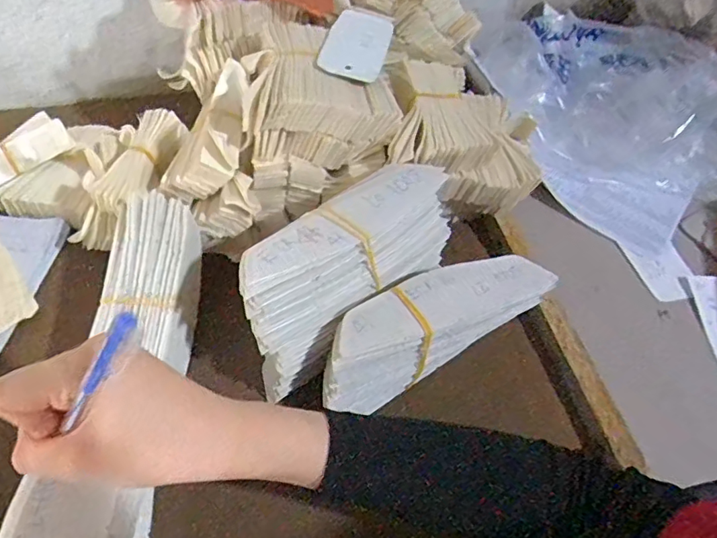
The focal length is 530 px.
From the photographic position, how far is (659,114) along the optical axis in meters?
0.611

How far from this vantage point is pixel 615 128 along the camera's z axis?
0.641 meters

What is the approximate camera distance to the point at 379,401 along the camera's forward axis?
0.416 meters

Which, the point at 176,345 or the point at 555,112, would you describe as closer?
the point at 176,345

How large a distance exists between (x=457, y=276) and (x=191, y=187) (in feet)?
0.797

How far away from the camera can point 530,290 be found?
0.420 m

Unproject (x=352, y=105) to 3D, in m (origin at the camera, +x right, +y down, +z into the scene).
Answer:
(-0.005, -0.130, 0.423)

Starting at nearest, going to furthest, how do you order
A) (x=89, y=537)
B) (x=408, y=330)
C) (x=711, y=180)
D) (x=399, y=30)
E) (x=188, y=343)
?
(x=89, y=537), (x=408, y=330), (x=188, y=343), (x=399, y=30), (x=711, y=180)

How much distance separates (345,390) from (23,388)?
21.5 cm

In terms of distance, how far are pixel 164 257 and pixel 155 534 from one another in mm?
205

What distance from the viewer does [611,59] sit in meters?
0.629

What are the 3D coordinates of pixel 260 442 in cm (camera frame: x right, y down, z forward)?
(-5.2, 9.1, 27.7)

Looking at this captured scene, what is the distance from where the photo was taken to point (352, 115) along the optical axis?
0.421 m

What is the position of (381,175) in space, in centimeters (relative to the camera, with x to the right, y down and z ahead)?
(1.8, -7.7, 43.6)

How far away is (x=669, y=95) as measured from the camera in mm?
601

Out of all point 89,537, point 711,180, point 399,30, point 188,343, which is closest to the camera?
point 89,537

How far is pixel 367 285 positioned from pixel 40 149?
0.366 meters

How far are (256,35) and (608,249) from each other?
40.0cm

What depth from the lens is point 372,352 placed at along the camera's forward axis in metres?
0.380

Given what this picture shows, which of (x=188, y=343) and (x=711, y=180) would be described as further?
(x=711, y=180)

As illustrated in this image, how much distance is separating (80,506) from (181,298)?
182mm

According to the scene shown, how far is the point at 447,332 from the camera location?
15.71 inches

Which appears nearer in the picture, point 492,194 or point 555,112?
point 492,194
